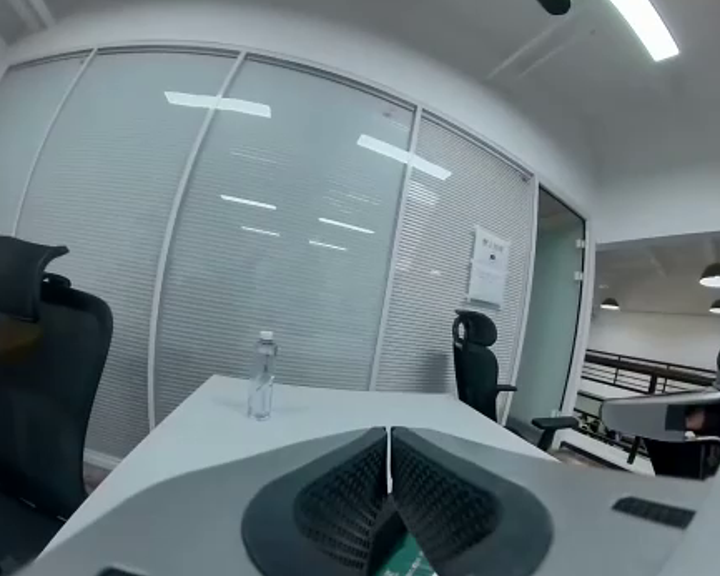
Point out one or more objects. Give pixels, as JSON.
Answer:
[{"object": "clear bottle", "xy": [260, 377]}, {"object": "green pack", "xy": [411, 570]}]

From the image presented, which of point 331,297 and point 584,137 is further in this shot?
point 584,137

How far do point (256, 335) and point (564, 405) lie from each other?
2617 millimetres

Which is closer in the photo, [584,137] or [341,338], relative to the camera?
[341,338]

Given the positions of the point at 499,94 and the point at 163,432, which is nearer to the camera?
the point at 163,432

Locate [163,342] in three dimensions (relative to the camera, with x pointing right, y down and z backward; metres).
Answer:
(-0.923, 0.234, -1.014)

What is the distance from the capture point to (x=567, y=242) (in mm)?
1986

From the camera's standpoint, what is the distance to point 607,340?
372.3 cm

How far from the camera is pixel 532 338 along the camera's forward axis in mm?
1850

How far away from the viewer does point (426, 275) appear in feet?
4.525

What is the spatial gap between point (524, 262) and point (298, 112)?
175.1cm

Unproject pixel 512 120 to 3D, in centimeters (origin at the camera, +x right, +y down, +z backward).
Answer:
(122.8, -142.5, -167.8)

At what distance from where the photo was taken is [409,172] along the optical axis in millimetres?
1373

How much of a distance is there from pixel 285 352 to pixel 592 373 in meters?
3.314

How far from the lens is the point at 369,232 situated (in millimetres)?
1300

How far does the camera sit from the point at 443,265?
1.412 m

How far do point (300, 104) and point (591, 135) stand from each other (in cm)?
313.0

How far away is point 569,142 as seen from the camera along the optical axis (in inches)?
74.62
